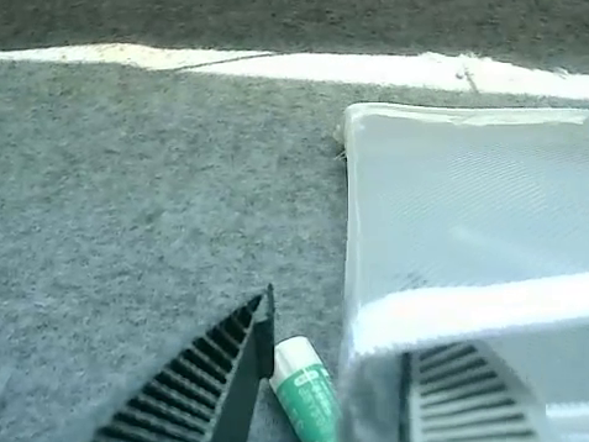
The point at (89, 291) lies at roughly 23.2 centimetres from the camera.
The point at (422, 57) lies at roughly 35.0 centimetres from the camera.
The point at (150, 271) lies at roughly 24.0 centimetres from the camera.
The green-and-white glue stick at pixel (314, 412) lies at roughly 18.1 centimetres from the camera.
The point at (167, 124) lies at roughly 30.5 centimetres from the camera.
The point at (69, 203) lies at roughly 26.5 centimetres from the camera.
